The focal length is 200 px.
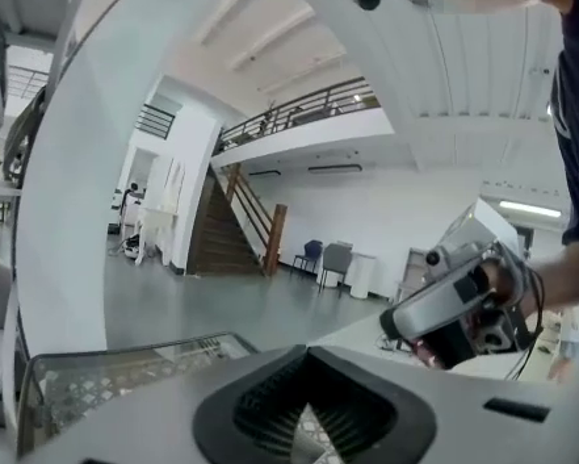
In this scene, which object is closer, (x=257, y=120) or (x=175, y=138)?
(x=175, y=138)

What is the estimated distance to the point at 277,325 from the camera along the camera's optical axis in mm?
1550

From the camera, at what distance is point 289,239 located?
174.10 inches

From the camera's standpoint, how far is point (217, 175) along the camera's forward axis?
5359 mm

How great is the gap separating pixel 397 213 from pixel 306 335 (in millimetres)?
2592

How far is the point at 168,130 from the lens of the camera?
4.601m

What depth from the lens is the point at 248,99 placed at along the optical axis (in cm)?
567.5

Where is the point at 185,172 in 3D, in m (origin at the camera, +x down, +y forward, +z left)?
(-0.828, 2.581, 1.424)

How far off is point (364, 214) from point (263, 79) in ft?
17.369

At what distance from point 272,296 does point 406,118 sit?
2.528 m

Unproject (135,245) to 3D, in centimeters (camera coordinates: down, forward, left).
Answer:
(14.2, 253.1, 223.3)

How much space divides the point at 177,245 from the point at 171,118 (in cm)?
452.7

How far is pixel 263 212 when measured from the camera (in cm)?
366.5

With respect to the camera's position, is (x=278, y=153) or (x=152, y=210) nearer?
(x=152, y=210)

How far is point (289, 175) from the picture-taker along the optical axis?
4.721 meters

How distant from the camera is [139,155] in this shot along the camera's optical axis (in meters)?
4.548

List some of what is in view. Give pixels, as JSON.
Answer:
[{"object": "basket", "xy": [120, 373]}]

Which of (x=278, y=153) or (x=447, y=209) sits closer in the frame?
(x=447, y=209)
